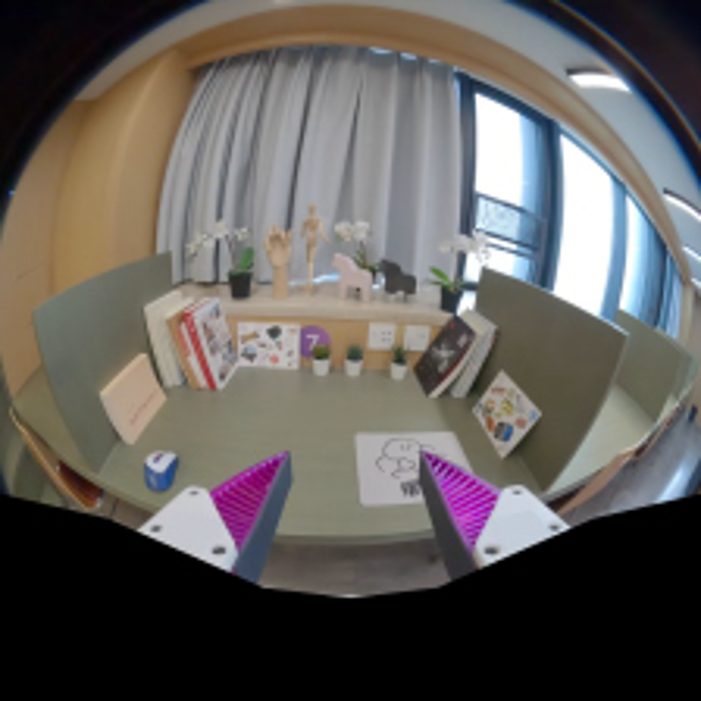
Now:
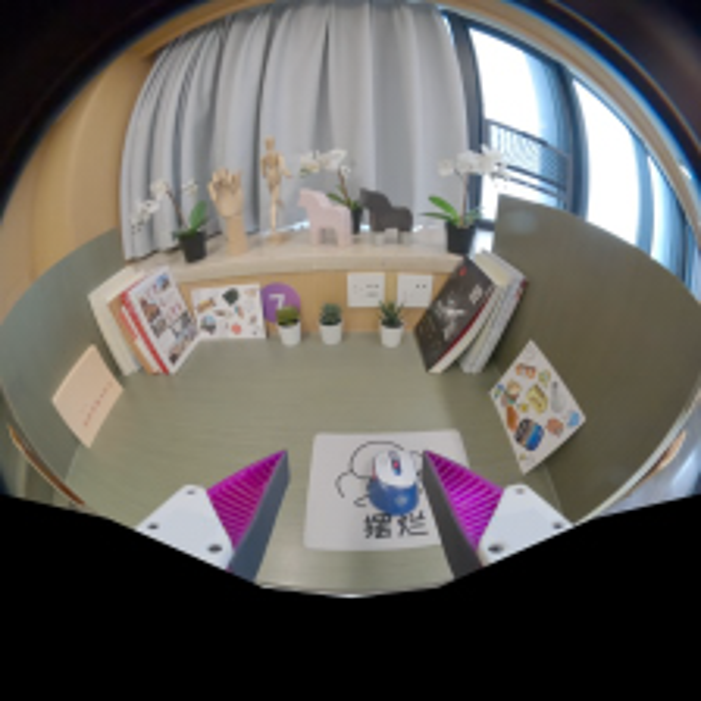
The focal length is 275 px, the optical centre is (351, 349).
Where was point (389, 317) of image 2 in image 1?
[398, 357]
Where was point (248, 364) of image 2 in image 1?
[289, 387]
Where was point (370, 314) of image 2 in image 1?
[383, 355]
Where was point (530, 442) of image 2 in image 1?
[504, 436]
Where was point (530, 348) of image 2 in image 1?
[501, 376]
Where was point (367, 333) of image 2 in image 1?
[379, 370]
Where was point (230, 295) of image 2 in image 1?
[273, 331]
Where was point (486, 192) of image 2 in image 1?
[472, 262]
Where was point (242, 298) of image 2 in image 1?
[283, 335]
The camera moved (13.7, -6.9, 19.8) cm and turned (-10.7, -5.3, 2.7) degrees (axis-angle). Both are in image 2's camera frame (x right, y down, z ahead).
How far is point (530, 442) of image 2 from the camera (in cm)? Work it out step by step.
In image 1: (504, 436)
Lens distortion: too large to triangulate
Depth ≈ 37.7 cm
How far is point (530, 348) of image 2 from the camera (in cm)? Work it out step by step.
In image 1: (501, 376)
Lens distortion: too large to triangulate
Depth ≈ 44.2 cm
